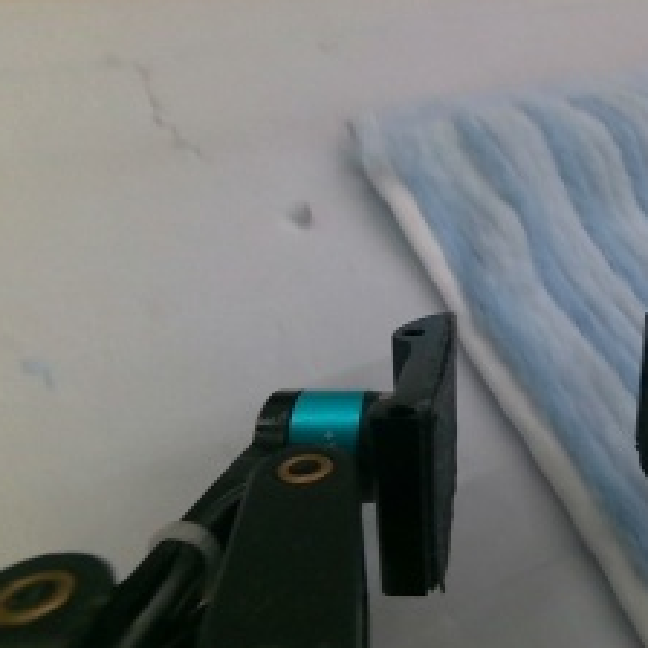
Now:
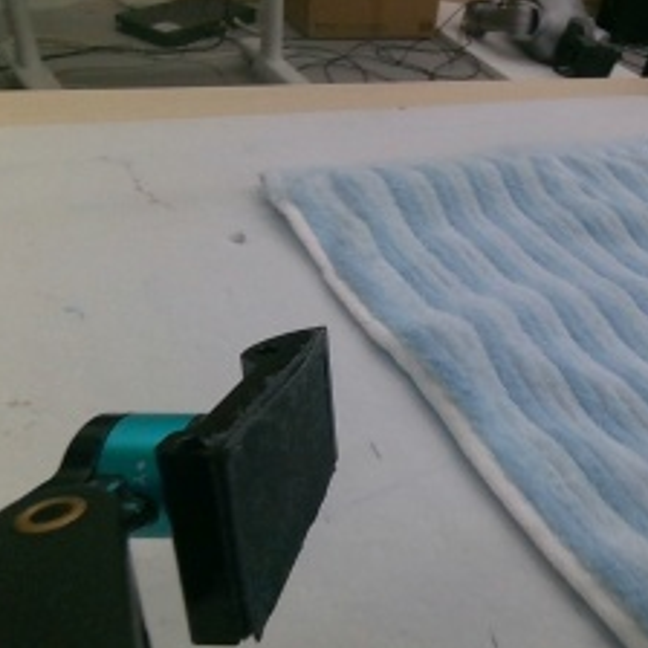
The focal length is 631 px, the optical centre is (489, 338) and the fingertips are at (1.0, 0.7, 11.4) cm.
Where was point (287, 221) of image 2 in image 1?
[392, 212]
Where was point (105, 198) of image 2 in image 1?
[107, 138]
